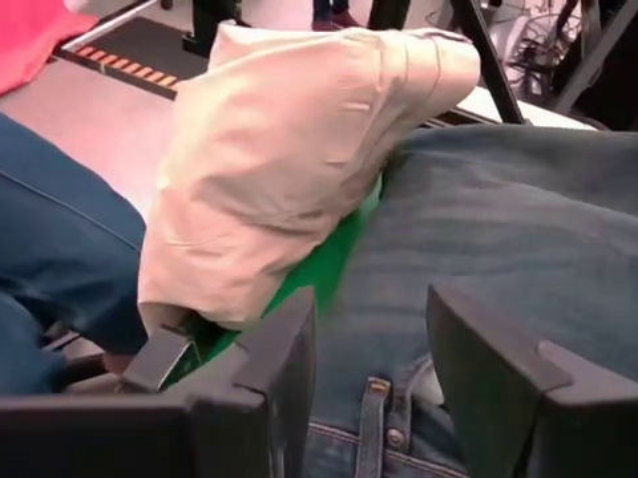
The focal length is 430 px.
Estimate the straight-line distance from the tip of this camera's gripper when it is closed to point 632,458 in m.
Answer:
0.07

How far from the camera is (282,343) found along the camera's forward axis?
0.242 ft

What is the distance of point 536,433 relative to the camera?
0.06 m

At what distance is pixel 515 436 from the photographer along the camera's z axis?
0.07m

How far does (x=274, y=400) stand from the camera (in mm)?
64

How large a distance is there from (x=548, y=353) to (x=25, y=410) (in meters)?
0.07

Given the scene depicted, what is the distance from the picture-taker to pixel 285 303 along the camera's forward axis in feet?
0.31

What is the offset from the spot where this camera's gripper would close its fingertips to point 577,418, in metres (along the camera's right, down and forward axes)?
(0.019, 0.003, -0.057)

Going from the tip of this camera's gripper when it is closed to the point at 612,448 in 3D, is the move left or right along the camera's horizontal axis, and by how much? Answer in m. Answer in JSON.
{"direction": "right", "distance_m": 0.019}

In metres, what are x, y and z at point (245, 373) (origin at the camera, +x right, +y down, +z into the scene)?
(-0.011, 0.020, 0.063)

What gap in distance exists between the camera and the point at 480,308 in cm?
8.9

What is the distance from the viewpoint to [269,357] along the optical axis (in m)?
0.07

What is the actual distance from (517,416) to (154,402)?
55mm

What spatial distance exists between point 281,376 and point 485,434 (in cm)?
3.9

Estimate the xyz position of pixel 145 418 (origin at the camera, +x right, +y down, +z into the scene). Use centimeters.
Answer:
(-1.4, 1.4, 3.4)

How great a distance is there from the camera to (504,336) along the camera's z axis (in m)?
0.07

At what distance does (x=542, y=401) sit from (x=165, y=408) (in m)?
0.05

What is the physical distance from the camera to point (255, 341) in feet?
0.24

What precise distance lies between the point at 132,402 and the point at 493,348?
0.189 ft

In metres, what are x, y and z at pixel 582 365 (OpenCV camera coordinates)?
(0.041, 0.020, 0.065)
